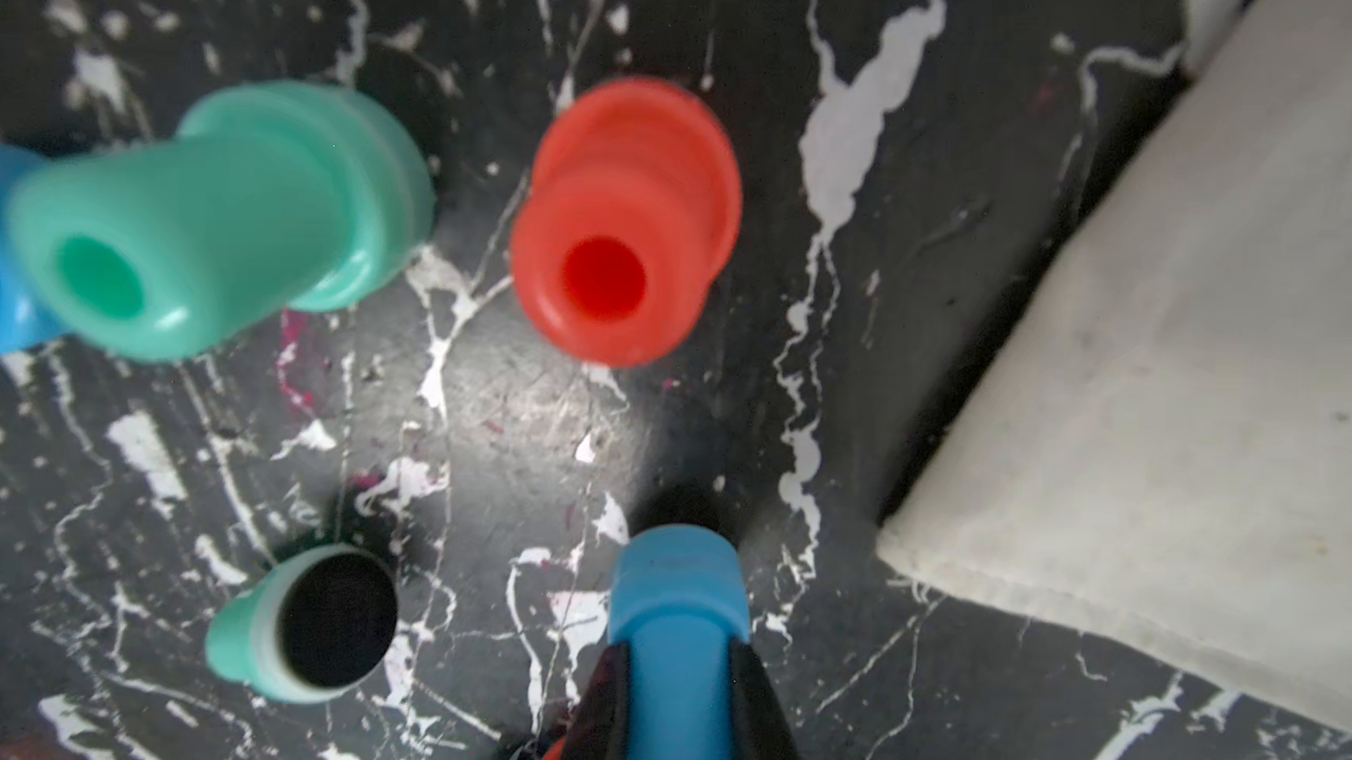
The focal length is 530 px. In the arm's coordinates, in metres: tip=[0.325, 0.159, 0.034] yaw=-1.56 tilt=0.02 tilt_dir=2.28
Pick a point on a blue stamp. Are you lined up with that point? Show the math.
Blue stamp: pixel (679, 587)
Where the gripper would land: (692, 672)
Gap right in the image ≈ -0.003 m
Gap up in the image ≈ 0.015 m
Image right, in the arm's axes = (cos(yaw), sin(yaw)) = (cos(-1.56), sin(-1.56)) = (0.011, -1.000)
Image up, in the arm's axes = (-sin(yaw), cos(yaw)) = (1.000, 0.011)
Move = gap right × image right + gap up × image up = -0.003 × (0.011, -1.000) + 0.015 × (1.000, 0.011) = (0.015, 0.003) m
Target = tip + move = (0.325, 0.159) + (0.015, 0.003) = (0.340, 0.162) m
Distance to move = √(0.015² + 0.003²) = 0.015 m
Lined up (within 0.02 m)? 0.015 < 0.02, so yes
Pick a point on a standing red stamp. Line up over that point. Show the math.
Standing red stamp: pixel (626, 219)
Where the gripper would land: (692, 672)
Gap right in the image ≈ -0.006 m
Gap up in the image ≈ 0.079 m
Image right, in the arm's axes = (cos(yaw), sin(yaw)) = (cos(-1.56), sin(-1.56)) = (0.011, -1.000)
Image up, in the arm's axes = (-sin(yaw), cos(yaw)) = (1.000, 0.011)
Move = gap right × image right + gap up × image up = -0.006 × (0.011, -1.000) + 0.079 × (1.000, 0.011) = (0.079, 0.007) m
Target = tip + move = (0.325, 0.159) + (0.079, 0.007) = (0.404, 0.166) m
Distance to move = √(0.079² + 0.007²) = 0.079 m
Lined up before the move (within 0.02 m)? 0.079 ≥ 0.02, so no
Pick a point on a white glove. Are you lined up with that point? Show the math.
White glove: pixel (1184, 381)
Where the gripper would land: (692, 672)
Gap right in the image ≈ 0.079 m
Gap up in the image ≈ 0.048 m
Image right, in the arm's axes = (cos(yaw), sin(yaw)) = (cos(-1.56), sin(-1.56)) = (0.011, -1.000)
Image up, in the arm's axes = (-sin(yaw), cos(yaw)) = (1.000, 0.011)
Move = gap right × image right + gap up × image up = 0.079 × (0.011, -1.000) + 0.048 × (1.000, 0.011) = (0.049, -0.078) m
Target = tip + move = (0.325, 0.159) + (0.049, -0.078) = (0.374, 0.081) m
Distance to move = √(0.049² + (-0.078)²) = 0.092 m
Lined up (within 0.02 m)? 0.092 ≥ 0.02, so no
